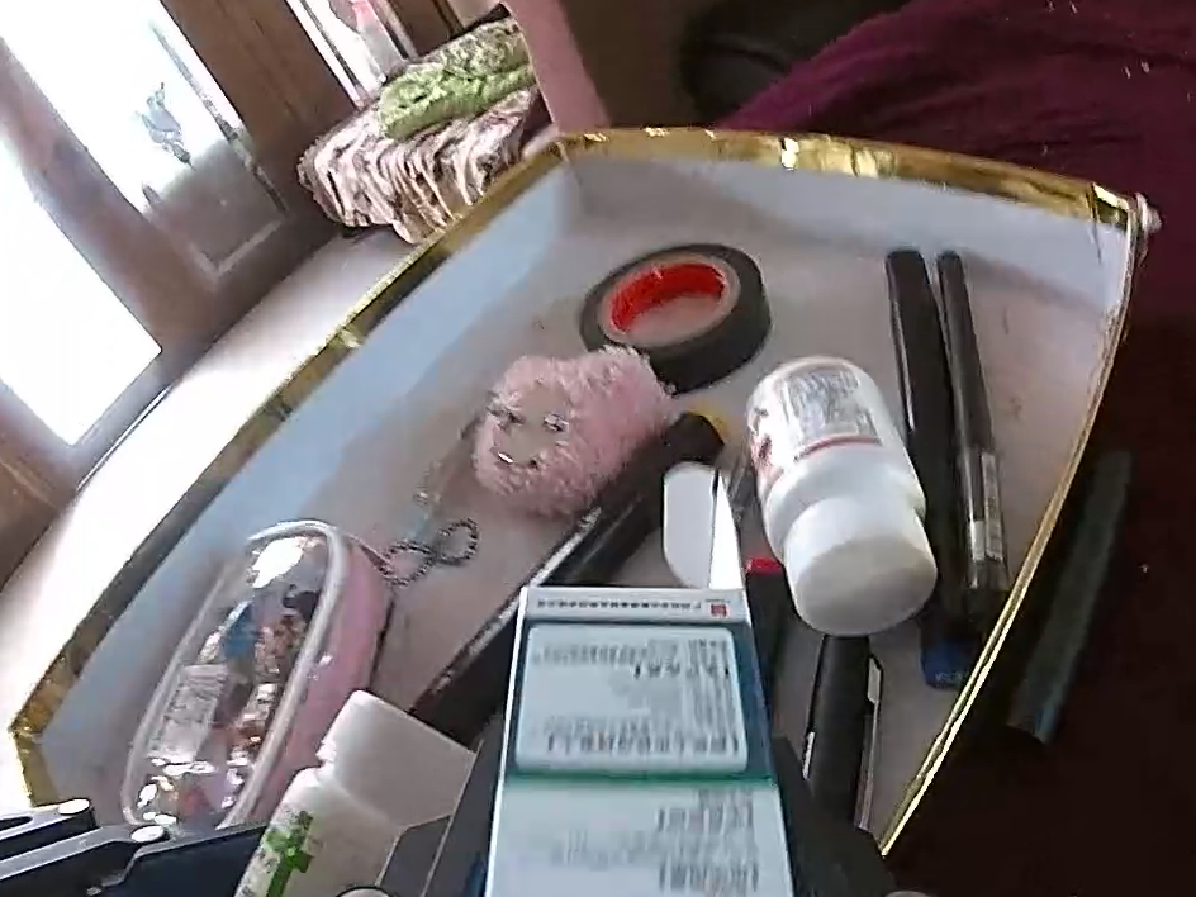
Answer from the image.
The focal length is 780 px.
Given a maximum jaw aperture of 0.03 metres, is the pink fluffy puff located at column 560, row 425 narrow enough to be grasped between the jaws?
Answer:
no
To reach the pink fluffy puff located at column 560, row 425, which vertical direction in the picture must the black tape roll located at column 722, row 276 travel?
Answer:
down
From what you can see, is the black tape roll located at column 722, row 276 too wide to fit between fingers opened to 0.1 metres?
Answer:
no
